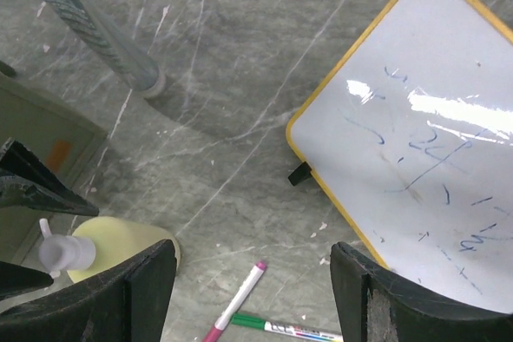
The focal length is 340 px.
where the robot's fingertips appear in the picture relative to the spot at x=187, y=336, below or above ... above
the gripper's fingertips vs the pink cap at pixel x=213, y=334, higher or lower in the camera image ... higher
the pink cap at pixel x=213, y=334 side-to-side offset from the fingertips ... 0.058 m left
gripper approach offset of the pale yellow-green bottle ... 0.095 m
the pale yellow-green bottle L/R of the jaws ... left
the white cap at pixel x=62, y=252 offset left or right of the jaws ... 0.164 m left
